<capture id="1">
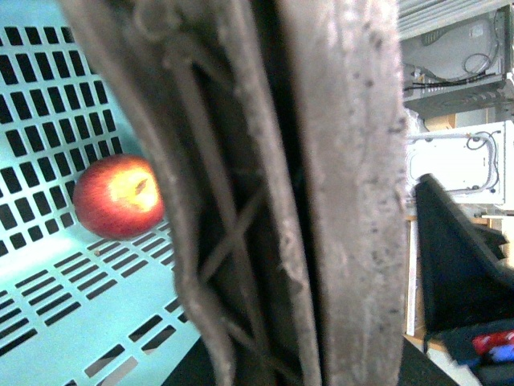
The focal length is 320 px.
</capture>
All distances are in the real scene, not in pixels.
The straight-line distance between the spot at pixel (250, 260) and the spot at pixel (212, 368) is 21 mm.
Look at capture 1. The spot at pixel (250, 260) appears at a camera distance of 57 mm.
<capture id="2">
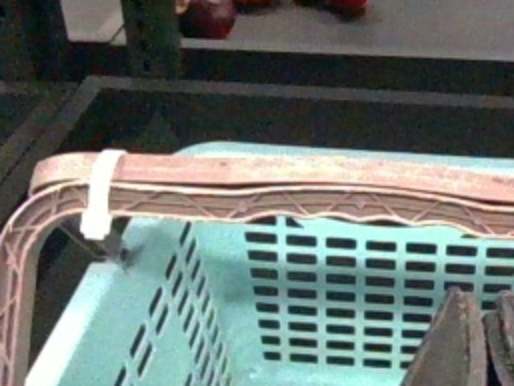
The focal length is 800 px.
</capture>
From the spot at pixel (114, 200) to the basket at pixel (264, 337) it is 304 mm.
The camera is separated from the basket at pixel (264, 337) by 609 mm.
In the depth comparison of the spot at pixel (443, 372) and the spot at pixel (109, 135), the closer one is the spot at pixel (443, 372).
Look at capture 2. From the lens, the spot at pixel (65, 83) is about 961 mm away.
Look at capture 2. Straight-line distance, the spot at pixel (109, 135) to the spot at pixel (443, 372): 835 mm.
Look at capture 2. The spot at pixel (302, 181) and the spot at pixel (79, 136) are 563 mm apart.
